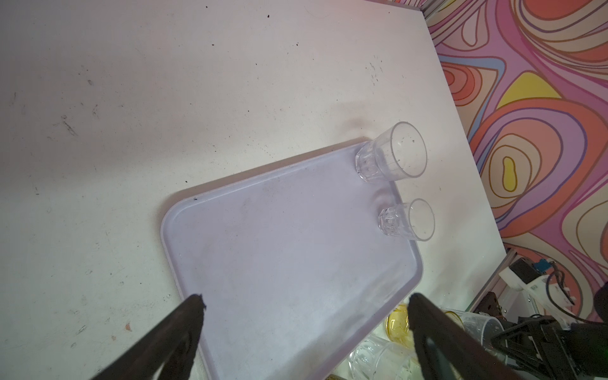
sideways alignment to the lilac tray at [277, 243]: left: 0.036 m
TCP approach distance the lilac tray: 0.169 m
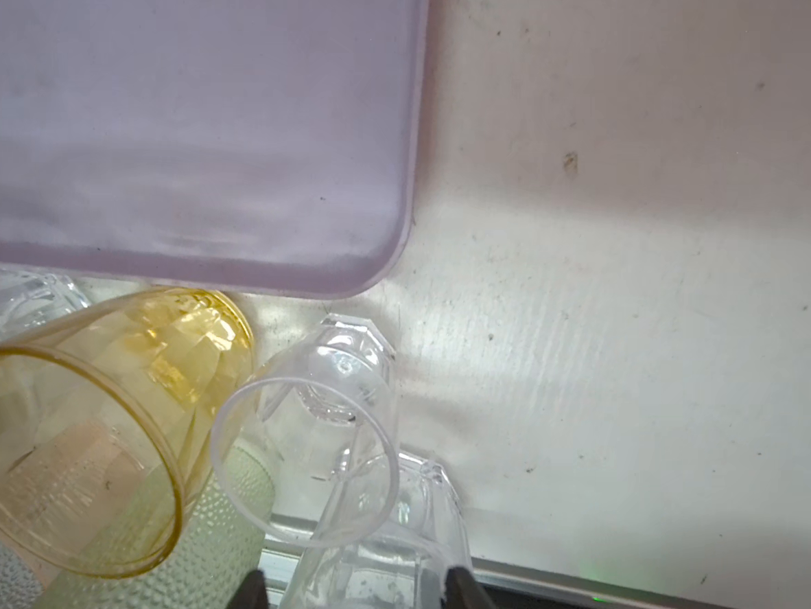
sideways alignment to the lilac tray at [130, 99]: left: 0.084 m
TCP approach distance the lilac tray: 0.141 m
